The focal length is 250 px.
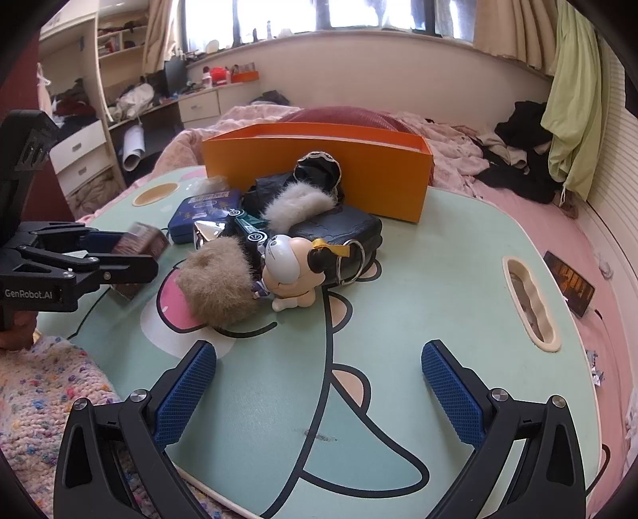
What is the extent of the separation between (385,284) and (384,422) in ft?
0.292

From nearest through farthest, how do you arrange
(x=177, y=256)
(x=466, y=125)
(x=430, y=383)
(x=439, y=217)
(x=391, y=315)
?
(x=430, y=383) → (x=391, y=315) → (x=177, y=256) → (x=439, y=217) → (x=466, y=125)

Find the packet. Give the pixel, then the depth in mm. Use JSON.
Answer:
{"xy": [137, 249], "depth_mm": 144}

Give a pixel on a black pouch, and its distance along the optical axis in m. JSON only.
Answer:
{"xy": [339, 231], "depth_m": 0.153}

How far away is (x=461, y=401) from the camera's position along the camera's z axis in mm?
68

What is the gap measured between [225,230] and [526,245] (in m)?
0.295

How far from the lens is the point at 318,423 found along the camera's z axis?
9.0 centimetres

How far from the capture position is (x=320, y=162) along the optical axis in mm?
179

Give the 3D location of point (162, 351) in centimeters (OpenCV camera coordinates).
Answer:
(-8.8, 4.5, 11.3)

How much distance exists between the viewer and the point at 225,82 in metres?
1.077

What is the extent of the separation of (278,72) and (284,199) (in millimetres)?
1592

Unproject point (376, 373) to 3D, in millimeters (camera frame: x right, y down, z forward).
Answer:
(27, 49, 109)

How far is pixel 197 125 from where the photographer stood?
1.203m

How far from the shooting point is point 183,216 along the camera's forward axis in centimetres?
19.0

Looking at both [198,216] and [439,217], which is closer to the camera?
[198,216]

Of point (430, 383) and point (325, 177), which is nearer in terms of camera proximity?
point (430, 383)

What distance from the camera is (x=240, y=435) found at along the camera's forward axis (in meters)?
0.084

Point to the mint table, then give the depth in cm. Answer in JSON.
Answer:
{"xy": [419, 288], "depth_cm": 15.3}

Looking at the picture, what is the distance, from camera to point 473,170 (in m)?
0.672

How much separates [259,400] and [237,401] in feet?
0.035
